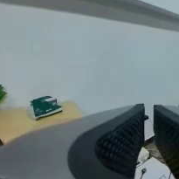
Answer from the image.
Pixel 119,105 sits 1186 mm from the camera.
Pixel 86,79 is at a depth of 1018 mm.
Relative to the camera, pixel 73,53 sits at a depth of 926 mm.
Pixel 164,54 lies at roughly 1234 mm from the camera.
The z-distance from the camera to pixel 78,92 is 1020 mm.
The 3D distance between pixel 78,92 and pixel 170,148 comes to 942 mm.
